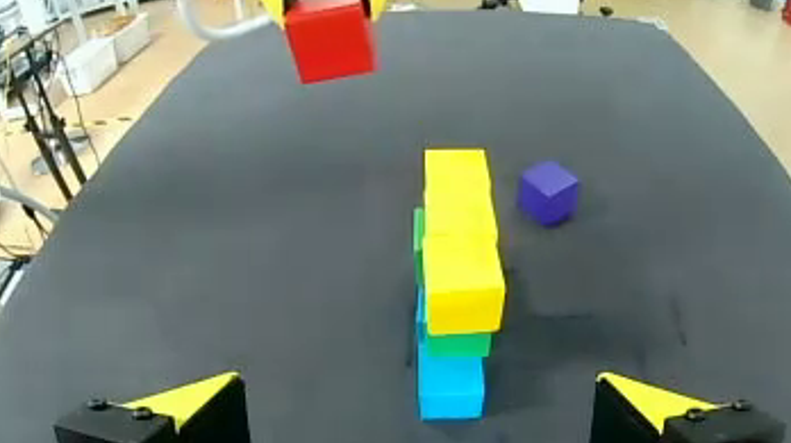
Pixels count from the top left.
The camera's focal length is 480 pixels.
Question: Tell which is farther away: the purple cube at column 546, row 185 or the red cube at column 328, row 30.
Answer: the purple cube

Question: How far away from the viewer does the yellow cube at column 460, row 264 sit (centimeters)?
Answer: 18.9 centimeters

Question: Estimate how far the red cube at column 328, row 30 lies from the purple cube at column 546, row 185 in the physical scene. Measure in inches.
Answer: 7.6 inches

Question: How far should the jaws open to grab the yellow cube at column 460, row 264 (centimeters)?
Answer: 2.9 centimeters

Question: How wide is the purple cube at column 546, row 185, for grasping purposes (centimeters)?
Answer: 4.4 centimeters

